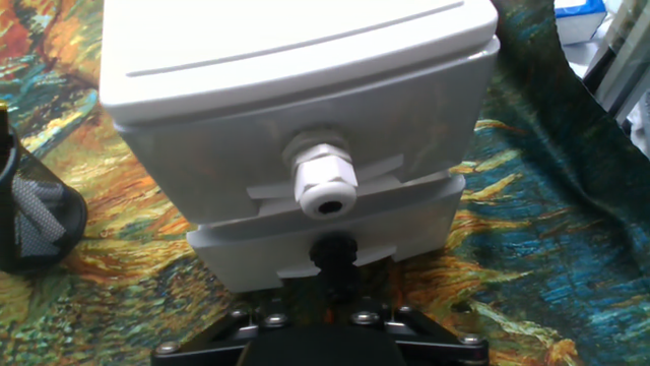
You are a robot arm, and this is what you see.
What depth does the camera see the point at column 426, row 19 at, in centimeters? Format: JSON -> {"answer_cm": 19.9}
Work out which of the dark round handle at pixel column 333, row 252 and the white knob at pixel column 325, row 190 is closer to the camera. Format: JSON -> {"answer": "white knob"}
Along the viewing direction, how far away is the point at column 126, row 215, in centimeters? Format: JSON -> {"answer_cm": 39.3}
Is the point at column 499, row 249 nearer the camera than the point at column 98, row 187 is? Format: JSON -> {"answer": true}
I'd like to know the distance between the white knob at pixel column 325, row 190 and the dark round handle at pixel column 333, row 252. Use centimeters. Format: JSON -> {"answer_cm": 9.0}
